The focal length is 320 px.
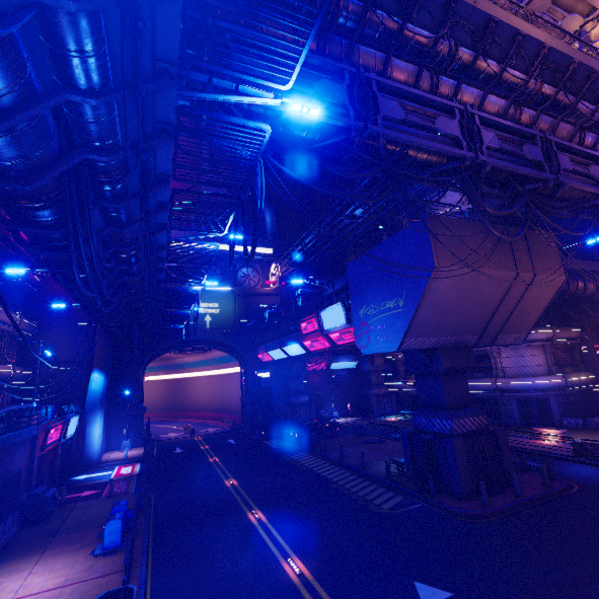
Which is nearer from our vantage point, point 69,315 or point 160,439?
point 69,315

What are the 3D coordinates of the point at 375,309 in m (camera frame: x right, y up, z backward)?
(4.43, -0.58, -18.95)

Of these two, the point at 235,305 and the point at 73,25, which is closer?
the point at 73,25

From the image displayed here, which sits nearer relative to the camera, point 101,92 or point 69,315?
point 101,92

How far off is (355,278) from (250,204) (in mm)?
49989

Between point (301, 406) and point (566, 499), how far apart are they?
28.6 meters

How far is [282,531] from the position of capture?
14.5 m

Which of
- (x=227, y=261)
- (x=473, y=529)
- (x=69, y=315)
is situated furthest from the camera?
(x=227, y=261)

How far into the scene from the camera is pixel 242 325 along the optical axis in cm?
4368

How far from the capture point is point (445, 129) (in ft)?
39.6

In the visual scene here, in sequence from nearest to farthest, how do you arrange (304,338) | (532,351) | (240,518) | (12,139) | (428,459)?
(12,139), (240,518), (428,459), (304,338), (532,351)

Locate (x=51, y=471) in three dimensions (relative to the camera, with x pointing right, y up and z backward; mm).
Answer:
(-17646, -12227, -22999)

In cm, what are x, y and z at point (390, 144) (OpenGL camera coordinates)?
(330, 562, -1171)

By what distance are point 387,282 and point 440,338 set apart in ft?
13.9

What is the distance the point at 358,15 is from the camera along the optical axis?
34.5 feet

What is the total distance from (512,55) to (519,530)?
18.8m

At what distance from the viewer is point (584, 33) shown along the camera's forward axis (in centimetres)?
1891

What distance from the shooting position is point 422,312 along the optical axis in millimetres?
16390

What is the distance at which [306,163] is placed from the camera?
34.4 ft

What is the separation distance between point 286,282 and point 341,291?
27.1 metres

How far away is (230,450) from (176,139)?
30.3 meters

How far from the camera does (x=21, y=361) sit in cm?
3199

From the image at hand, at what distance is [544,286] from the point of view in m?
18.7
